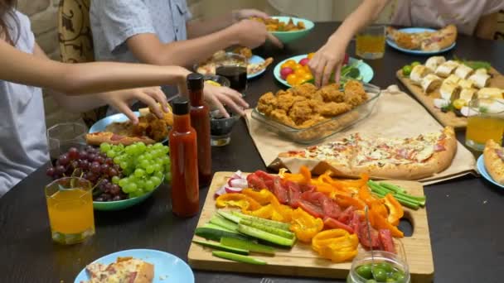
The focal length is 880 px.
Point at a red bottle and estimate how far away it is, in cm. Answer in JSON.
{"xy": [183, 162], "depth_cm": 145.2}
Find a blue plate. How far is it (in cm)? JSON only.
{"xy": [361, 66], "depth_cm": 213.1}
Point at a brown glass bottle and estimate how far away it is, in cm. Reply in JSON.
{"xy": [201, 126], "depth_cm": 153.6}
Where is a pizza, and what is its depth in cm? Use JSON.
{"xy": [385, 155], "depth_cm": 166.1}
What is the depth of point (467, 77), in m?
2.013
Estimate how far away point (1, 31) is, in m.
1.784
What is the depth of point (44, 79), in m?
1.590
